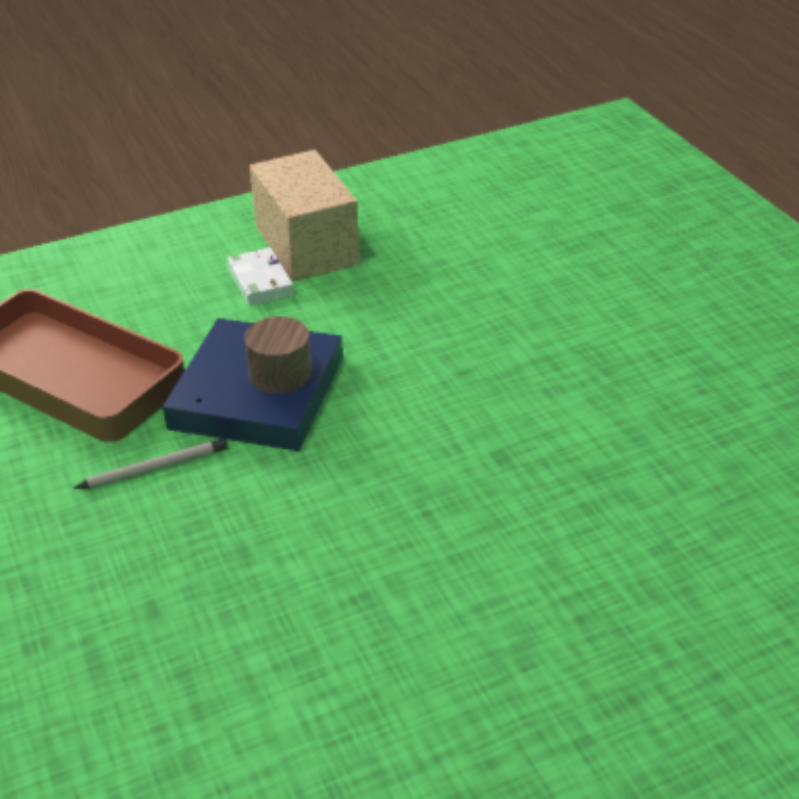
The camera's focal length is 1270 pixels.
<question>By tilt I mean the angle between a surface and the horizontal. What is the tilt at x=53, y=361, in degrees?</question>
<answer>0</answer>
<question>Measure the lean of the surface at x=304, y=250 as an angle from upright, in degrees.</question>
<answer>0</answer>
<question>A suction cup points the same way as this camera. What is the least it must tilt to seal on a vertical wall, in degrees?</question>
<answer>40</answer>
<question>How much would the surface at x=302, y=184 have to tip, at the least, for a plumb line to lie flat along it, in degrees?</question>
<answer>90</answer>
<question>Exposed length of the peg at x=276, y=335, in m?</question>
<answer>0.038</answer>
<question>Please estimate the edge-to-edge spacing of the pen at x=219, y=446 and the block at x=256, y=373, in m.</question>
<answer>0.006</answer>
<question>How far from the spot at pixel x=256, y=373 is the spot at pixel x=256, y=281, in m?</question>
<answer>0.164</answer>
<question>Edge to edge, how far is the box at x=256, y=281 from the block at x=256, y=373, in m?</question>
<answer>0.050</answer>
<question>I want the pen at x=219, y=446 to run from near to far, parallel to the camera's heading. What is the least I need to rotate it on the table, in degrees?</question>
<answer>67</answer>
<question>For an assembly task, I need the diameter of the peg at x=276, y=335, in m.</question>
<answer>0.050</answer>
